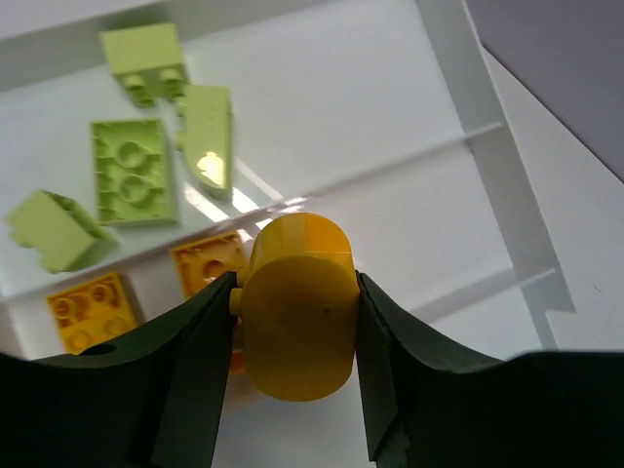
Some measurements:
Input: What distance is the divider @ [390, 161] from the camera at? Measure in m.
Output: 0.214 m
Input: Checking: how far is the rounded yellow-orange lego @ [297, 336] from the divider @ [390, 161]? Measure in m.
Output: 0.128 m
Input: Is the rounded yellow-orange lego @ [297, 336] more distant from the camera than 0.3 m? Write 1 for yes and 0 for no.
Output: 0
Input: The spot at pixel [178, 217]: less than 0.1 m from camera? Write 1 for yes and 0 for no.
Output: 0
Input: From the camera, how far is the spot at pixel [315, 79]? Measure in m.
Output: 0.210 m
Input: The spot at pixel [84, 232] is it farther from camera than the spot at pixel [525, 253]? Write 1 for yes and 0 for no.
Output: 0
